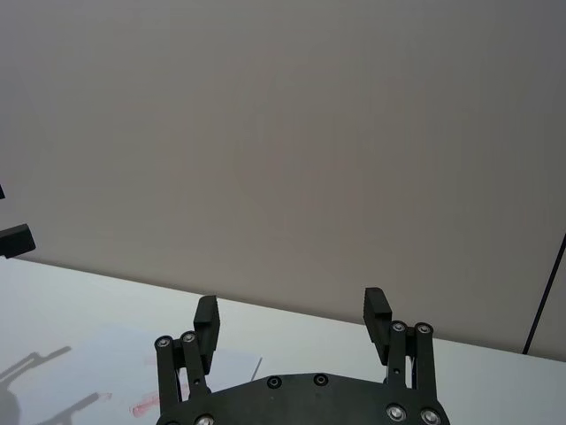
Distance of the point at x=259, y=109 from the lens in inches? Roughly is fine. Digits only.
16
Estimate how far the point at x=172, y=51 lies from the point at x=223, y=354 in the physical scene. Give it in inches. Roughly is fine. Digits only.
14
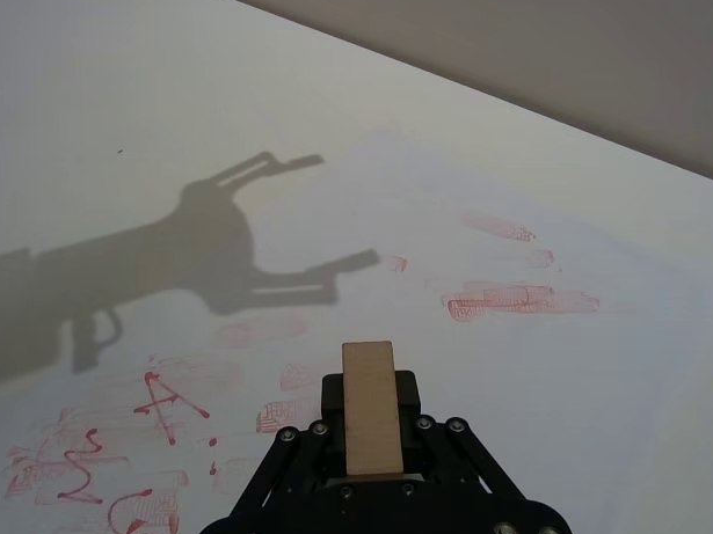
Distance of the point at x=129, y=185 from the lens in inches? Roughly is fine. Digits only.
11
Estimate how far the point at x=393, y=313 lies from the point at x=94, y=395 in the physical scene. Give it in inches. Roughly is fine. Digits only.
5
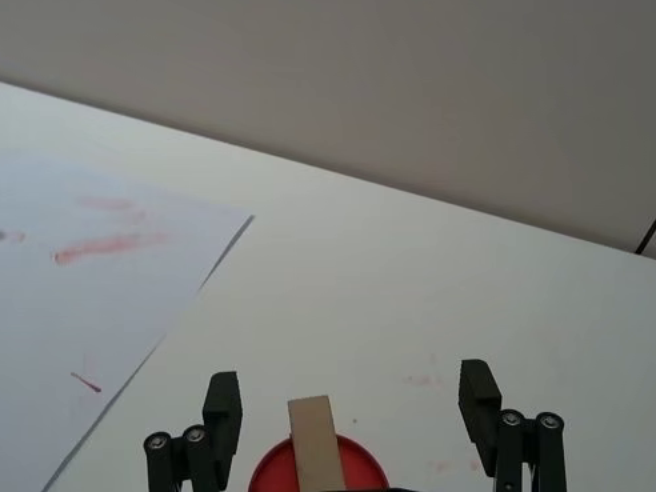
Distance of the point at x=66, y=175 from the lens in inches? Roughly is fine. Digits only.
16
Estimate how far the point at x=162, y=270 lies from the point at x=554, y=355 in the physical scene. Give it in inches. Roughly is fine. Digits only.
10
